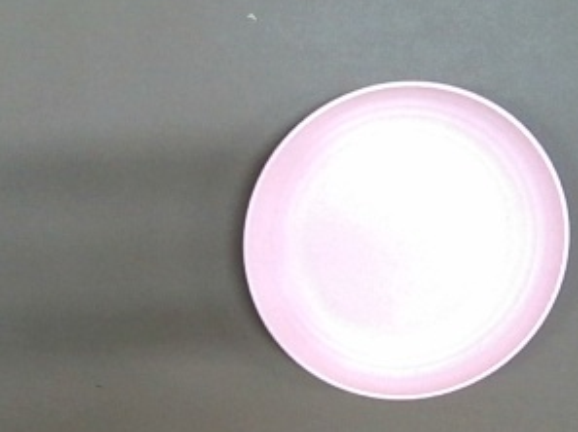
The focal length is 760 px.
Looking at the picture, what's the actual width of the plate at (405,230) (centimetres)? Just the number. 19.7
